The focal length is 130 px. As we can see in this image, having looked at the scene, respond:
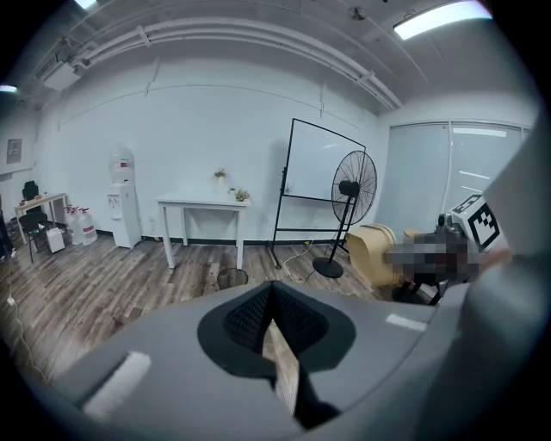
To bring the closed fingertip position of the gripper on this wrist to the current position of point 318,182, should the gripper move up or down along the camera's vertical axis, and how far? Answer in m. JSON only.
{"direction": "up", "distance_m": 0.504}

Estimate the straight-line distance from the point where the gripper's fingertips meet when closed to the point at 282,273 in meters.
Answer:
1.434

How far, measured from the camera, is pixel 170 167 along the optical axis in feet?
4.360

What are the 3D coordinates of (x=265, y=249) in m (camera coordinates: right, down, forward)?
(-0.105, 0.473, 1.876)

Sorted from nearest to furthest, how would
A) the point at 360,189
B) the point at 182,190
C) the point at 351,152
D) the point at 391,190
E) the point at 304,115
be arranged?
the point at 351,152, the point at 360,189, the point at 182,190, the point at 304,115, the point at 391,190

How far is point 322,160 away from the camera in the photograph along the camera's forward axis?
1.508 meters

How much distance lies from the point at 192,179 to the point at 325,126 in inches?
80.61

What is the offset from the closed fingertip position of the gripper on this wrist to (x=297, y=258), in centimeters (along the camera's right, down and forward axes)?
(33.8, 52.9, 164.0)

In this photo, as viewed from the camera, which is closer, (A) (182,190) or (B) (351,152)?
(B) (351,152)

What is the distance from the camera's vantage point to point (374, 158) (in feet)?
6.822

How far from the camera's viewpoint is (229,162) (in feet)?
4.975

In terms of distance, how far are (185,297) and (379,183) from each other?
142.60 inches

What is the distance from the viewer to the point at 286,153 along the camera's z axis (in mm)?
1664

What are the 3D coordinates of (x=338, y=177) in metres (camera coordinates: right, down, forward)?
(0.744, -0.455, 1.335)

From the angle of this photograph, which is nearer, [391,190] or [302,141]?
[302,141]

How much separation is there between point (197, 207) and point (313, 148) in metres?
1.436

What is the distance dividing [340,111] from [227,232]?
2654mm

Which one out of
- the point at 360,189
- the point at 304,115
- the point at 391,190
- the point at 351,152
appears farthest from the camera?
the point at 391,190

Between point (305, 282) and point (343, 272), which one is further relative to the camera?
point (343, 272)

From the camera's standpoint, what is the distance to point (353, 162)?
1195 millimetres

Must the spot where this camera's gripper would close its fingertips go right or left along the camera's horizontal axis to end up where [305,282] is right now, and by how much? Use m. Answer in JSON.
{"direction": "right", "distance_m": 0.348}

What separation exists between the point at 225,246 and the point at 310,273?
3.963ft

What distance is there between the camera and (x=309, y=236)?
7.132 feet

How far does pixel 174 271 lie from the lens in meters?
1.122

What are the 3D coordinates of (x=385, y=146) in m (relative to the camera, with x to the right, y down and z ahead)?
(2.441, -1.532, 2.082)

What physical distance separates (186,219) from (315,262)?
1849mm

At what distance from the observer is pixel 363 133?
1868 mm
